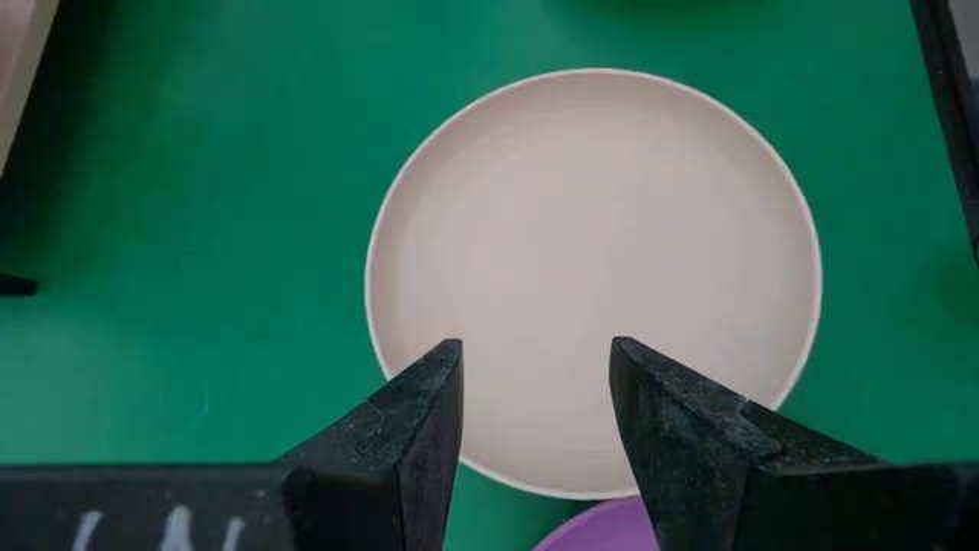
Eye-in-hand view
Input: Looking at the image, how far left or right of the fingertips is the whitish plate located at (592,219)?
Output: right 38 mm
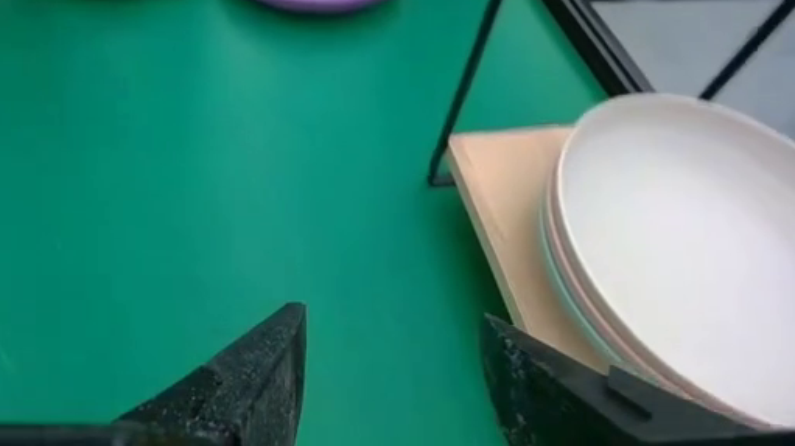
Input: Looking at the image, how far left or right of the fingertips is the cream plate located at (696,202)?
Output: right 202 mm
